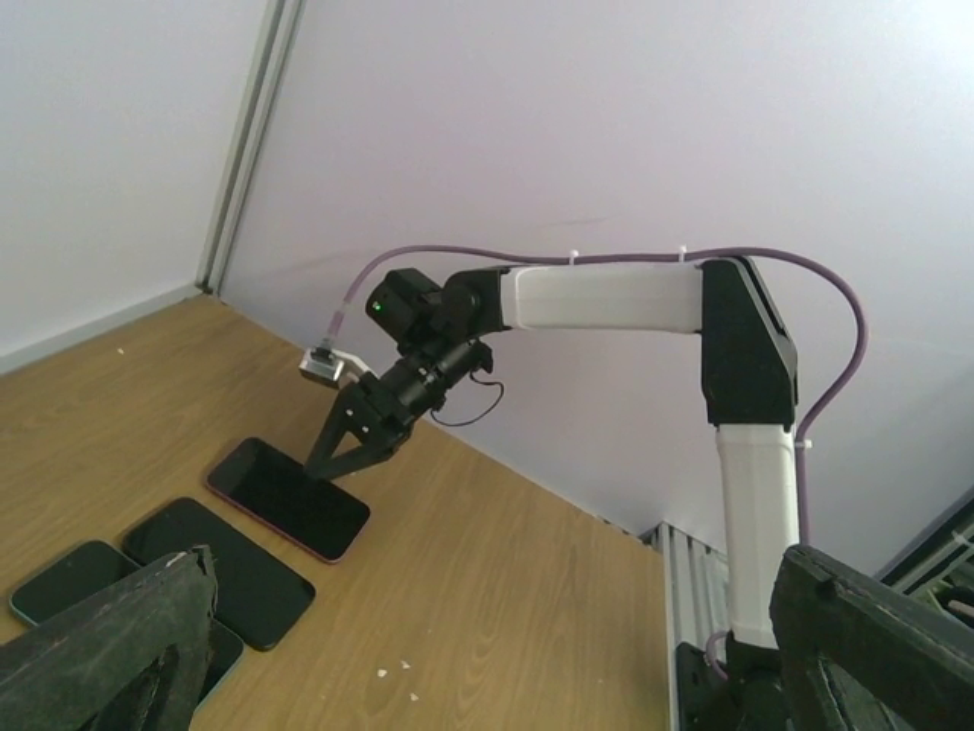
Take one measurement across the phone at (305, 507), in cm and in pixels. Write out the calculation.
True size ≈ 14.5 cm
Edges: (226, 458), (354, 538)
Size in the image = sqrt((354 - 226)^2 + (538 - 458)^2) = 151 px
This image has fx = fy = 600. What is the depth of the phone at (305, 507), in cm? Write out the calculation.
Distance from the camera = focal length * true size / size in the image = 600 * 14.5 / 151 = 57.6 cm
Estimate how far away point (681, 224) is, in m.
0.685
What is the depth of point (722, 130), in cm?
63.8
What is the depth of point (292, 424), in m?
0.665
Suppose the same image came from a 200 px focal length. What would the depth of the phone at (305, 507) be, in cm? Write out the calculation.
Distance from the camera = focal length * true size / size in the image = 200 * 14.5 / 151 = 19.2 cm
